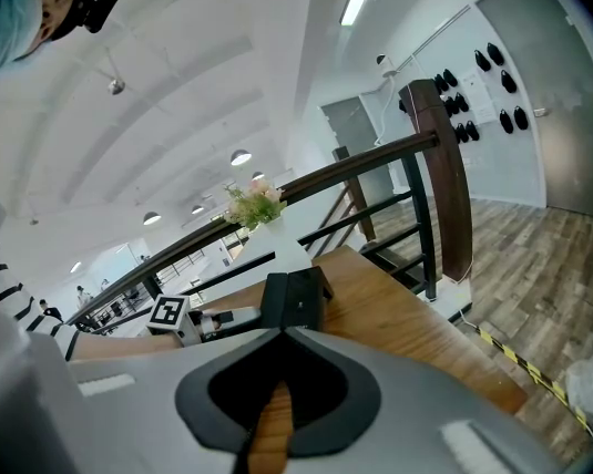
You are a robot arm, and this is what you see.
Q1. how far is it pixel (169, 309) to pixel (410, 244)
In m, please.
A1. 2.6 m

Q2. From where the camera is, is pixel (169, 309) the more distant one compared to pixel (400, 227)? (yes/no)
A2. No

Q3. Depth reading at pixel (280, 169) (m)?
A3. 5.7 m

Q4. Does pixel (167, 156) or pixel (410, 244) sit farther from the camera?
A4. Pixel (167, 156)

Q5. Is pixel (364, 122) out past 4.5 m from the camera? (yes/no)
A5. No

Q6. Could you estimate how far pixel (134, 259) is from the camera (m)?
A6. 4.1 m

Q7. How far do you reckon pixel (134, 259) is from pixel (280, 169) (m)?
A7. 5.9 m

